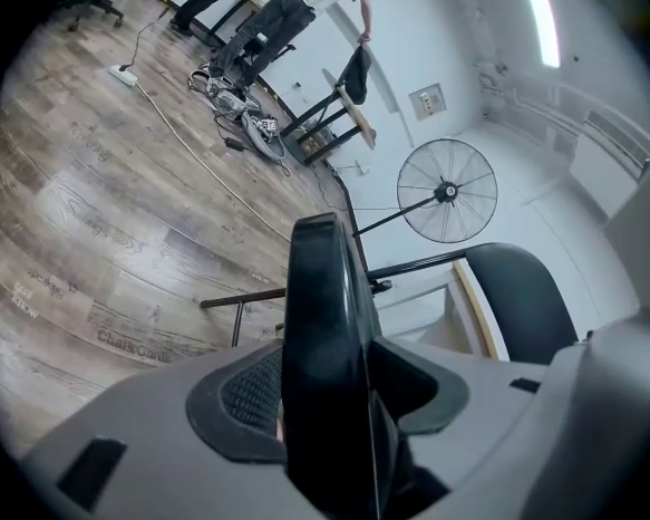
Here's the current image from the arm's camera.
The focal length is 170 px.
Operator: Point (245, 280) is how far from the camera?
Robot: 63.9 cm
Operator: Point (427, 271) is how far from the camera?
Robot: 156.1 cm
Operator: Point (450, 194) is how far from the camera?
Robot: 104.1 cm
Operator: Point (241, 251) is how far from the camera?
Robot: 67.3 cm
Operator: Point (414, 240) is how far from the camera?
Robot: 180.8 cm
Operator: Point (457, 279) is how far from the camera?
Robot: 54.9 cm
